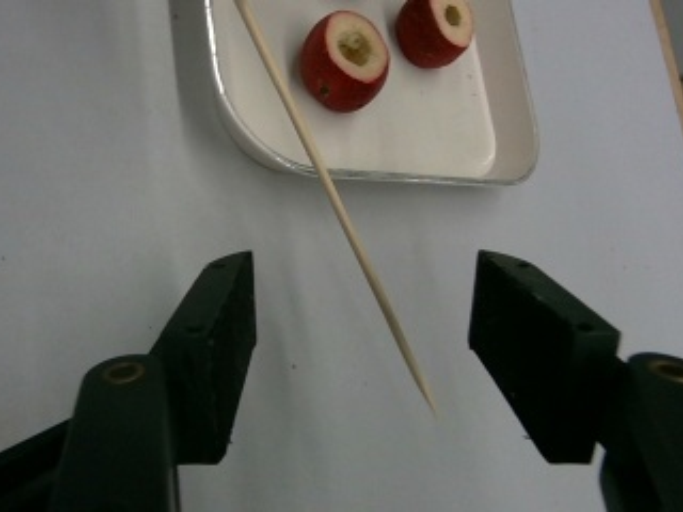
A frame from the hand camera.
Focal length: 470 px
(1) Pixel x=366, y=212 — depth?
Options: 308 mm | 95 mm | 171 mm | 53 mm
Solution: 171 mm
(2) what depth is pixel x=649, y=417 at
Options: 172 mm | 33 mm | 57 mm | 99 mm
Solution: 57 mm
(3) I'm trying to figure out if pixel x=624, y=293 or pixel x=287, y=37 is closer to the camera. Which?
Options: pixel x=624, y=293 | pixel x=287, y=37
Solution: pixel x=287, y=37
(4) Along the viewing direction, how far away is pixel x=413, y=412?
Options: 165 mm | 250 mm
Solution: 165 mm
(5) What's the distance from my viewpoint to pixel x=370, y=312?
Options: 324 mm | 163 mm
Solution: 163 mm
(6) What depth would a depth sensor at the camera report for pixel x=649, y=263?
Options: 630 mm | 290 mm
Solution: 290 mm
